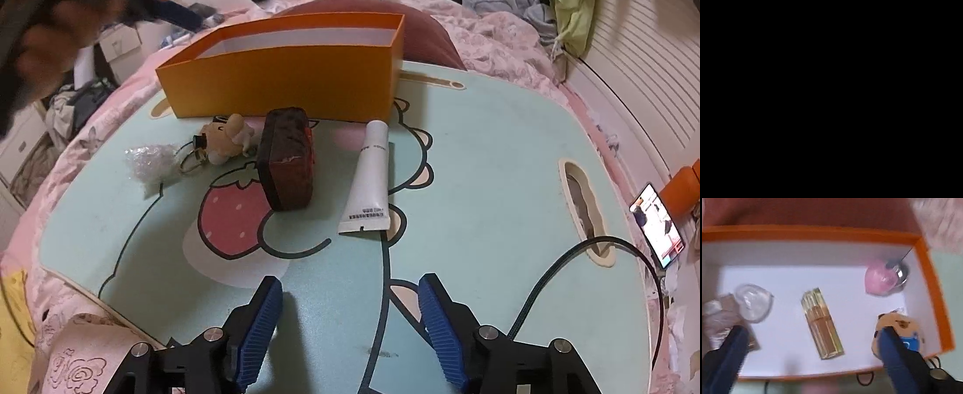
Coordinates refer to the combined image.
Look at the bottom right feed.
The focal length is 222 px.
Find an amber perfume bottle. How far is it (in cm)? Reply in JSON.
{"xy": [823, 324], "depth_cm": 21.5}
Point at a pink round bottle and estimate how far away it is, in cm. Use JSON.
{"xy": [881, 279], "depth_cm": 24.3}
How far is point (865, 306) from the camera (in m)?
0.241
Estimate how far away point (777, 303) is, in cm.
22.8
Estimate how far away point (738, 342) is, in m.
0.094
